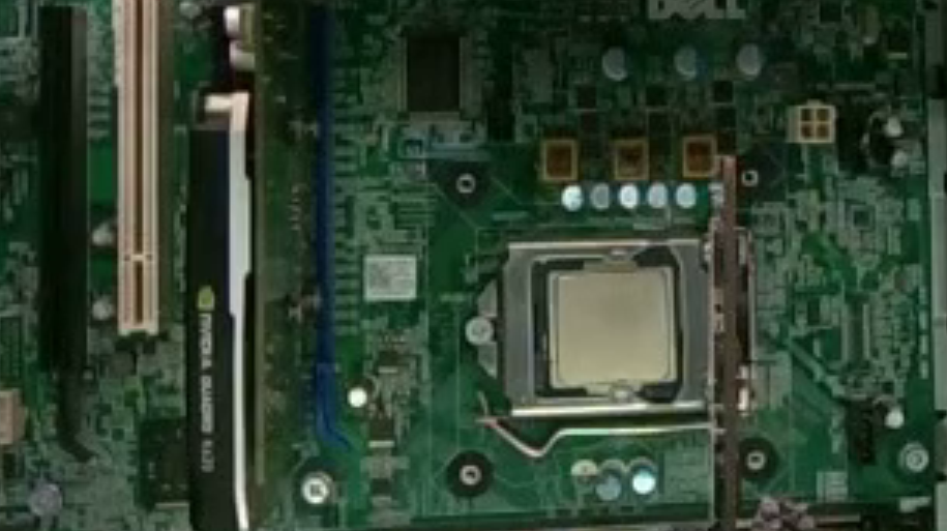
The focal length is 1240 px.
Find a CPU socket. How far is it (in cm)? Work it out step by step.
Pixel: (607, 327)
Edge pixels: (592, 239), (601, 416)
Apparent span = √((601 − 592)² + (416 − 239)²) = 177 px
Physical span ≈ 4.6 cm
Distance from the camera = focal length × physical span / apparent span = 1240 × 4.6 / 177 = 32.2 cm
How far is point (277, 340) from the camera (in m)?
0.257
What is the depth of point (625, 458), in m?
0.324
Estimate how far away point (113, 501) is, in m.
0.307
